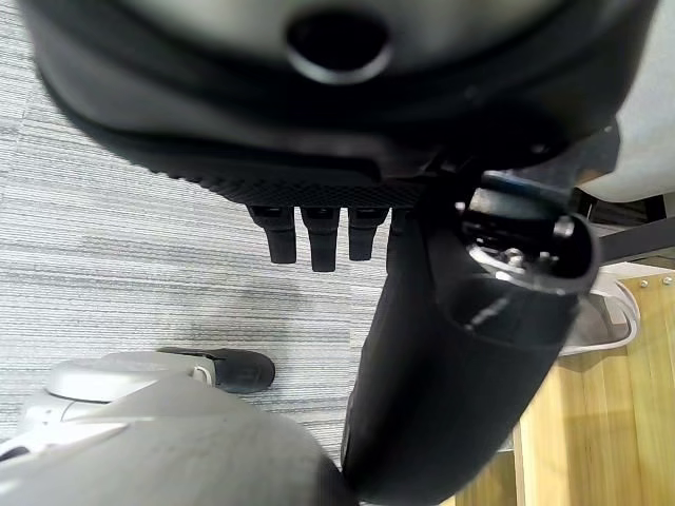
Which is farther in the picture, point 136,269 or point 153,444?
point 136,269

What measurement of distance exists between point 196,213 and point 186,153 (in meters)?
0.561

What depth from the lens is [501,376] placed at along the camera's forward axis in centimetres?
5.8

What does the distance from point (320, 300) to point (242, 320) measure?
145mm

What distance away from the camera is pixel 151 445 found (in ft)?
0.334

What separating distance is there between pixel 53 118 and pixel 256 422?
0.674m

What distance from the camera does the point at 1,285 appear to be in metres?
0.479

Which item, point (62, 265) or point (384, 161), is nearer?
point (384, 161)

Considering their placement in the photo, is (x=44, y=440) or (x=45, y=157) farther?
(x=45, y=157)

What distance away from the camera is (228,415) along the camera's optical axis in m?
0.117

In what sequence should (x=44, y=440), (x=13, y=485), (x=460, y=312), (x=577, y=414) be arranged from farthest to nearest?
(x=577, y=414) → (x=44, y=440) → (x=13, y=485) → (x=460, y=312)

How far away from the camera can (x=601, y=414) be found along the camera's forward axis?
43.4cm

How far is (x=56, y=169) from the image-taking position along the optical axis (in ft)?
1.673

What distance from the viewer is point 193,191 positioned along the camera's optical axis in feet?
1.851

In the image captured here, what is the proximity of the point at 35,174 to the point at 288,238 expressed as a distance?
614 mm

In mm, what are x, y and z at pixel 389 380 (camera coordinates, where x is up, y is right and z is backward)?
(-25, 8, -70)

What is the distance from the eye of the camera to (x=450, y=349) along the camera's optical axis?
58 mm

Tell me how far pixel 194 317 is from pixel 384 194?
1.836ft

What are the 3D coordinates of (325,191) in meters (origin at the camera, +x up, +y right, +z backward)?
(0.018, -0.006, -0.075)

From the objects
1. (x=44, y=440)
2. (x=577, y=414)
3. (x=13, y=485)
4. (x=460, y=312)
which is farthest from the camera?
(x=577, y=414)

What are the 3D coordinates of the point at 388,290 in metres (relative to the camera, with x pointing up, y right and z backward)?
(-0.006, 0.008, -0.073)

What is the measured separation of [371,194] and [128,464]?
0.104 meters

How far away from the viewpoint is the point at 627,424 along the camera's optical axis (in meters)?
0.442
